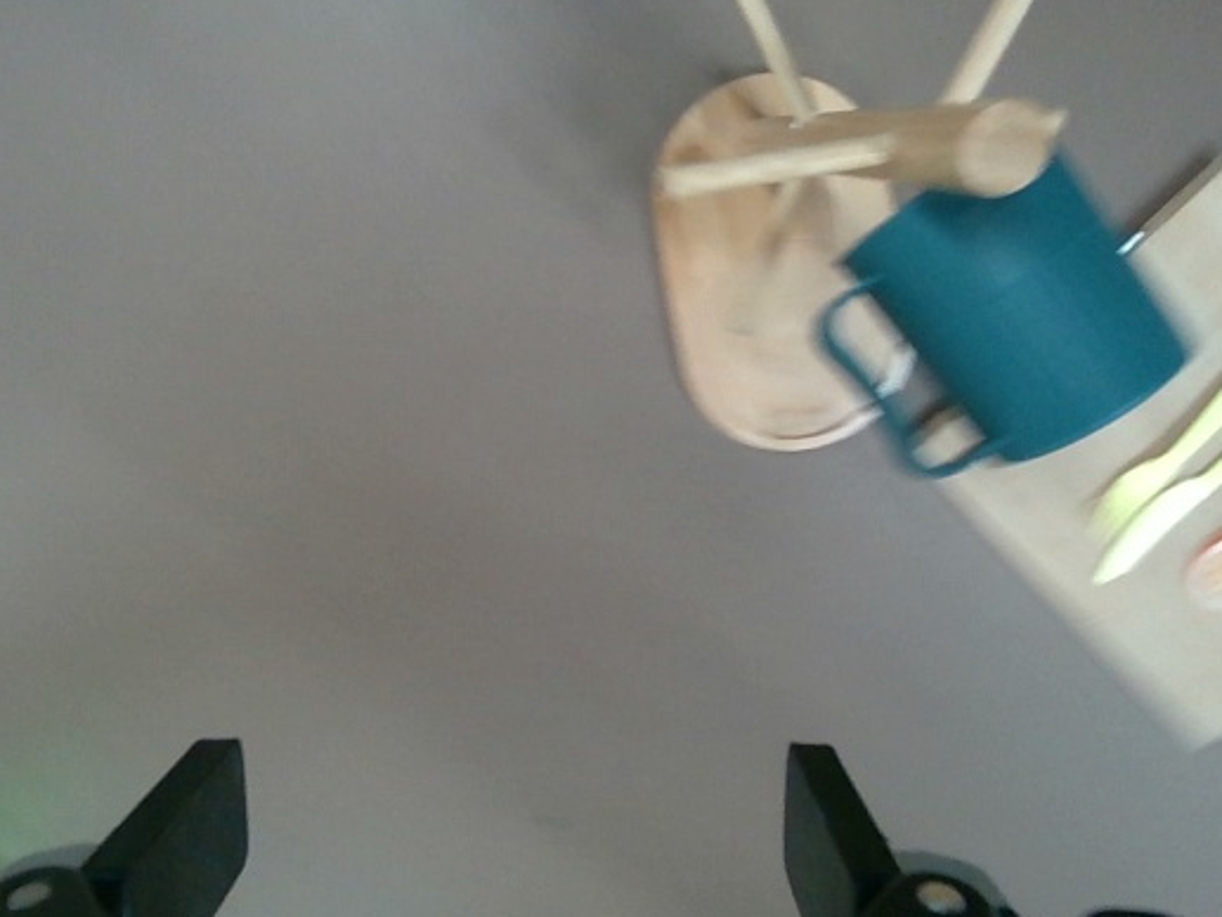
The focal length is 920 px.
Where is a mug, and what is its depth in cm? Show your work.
Position in the image: (1015, 296)
Edge pixels: (913, 199), (1068, 442)
Apparent size = √((1068 − 913)² + (442 − 199)²) = 288 px
Physical size ≈ 9.4 cm
Distance from the camera = focal length × physical size / apparent size = 920 × 9.4 / 288 = 30.0 cm
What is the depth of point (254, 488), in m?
0.57
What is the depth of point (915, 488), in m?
0.58
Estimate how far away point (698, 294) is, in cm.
52.9
